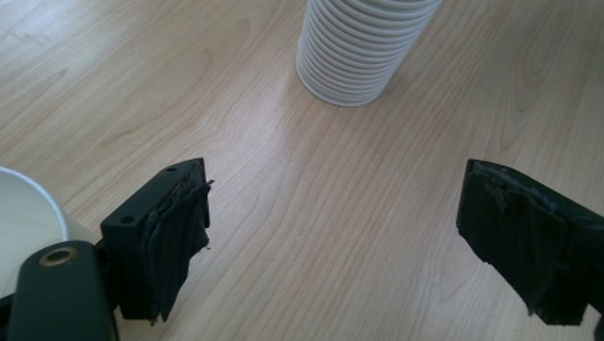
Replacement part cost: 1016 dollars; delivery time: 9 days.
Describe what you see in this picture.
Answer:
Two black gripper fingers hang over a light wood-grain surface, with a stack of white cups at the top and part of another white, round-rimmed object at the left.
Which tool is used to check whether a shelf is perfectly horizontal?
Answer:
A spirit level
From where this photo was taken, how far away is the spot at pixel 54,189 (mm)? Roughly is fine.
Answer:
177 mm
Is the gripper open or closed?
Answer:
The gripper is open, with its two black fingers well apart.
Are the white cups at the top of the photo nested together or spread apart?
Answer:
They are nested together in a stack.
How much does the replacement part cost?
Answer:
1016 dollars
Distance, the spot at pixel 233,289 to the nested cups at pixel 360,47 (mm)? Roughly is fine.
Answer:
153 mm
